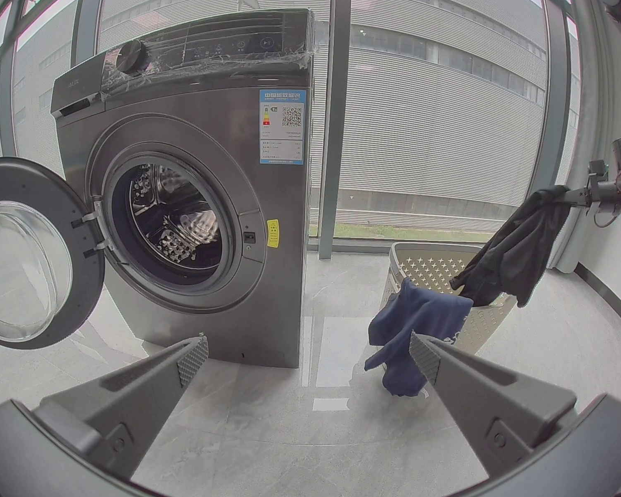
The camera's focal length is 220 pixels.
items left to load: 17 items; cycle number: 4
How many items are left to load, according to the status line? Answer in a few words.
17 items
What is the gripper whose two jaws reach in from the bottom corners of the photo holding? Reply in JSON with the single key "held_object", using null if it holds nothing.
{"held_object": null}
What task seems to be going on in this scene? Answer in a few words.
Doing the laundry
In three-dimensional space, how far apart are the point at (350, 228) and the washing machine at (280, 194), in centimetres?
96.3 cm
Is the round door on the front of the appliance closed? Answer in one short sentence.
No, the round door is open.
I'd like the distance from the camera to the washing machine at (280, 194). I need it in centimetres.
33.6 cm
